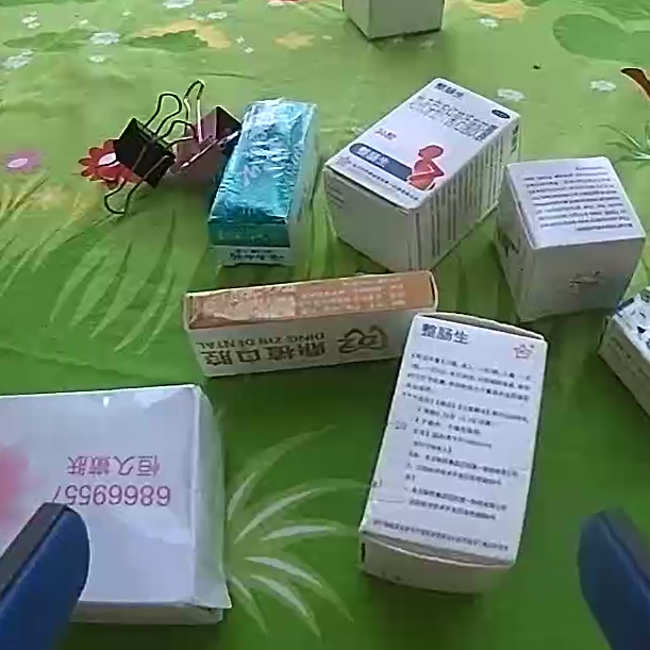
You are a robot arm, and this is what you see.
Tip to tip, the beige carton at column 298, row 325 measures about 73 millimetres.
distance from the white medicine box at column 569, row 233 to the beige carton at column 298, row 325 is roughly 91 millimetres
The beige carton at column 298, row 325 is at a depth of 202 millimetres.
